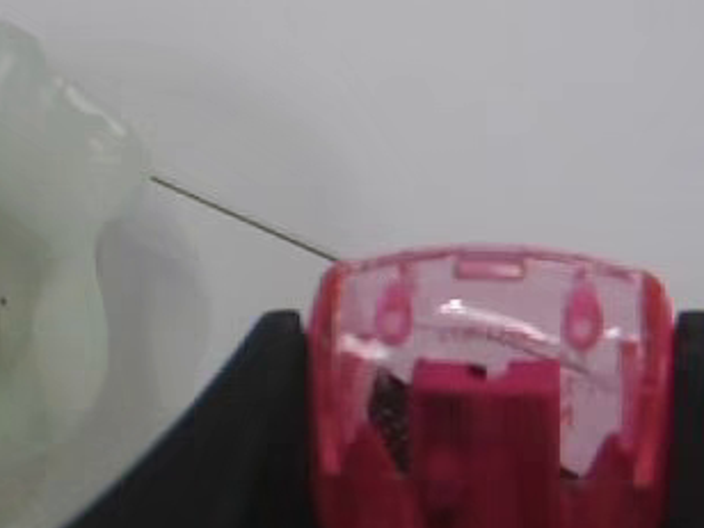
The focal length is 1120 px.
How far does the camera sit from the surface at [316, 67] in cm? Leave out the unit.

39.0

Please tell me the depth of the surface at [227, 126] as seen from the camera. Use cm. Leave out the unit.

37.6

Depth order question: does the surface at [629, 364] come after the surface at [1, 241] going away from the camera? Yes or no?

no

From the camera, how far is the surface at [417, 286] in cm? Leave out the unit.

11.0

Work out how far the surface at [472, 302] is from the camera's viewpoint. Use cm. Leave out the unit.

10.9

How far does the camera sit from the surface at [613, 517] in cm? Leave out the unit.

10.6

